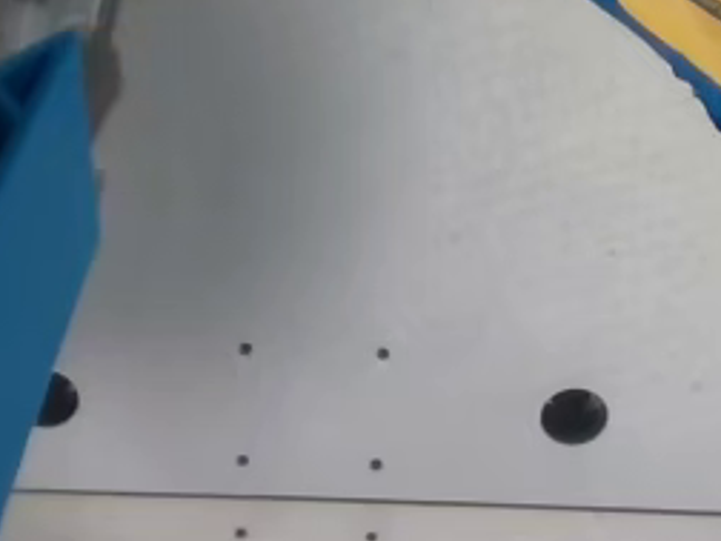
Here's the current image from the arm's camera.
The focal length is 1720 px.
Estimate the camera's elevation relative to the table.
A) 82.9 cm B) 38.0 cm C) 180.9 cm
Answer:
B
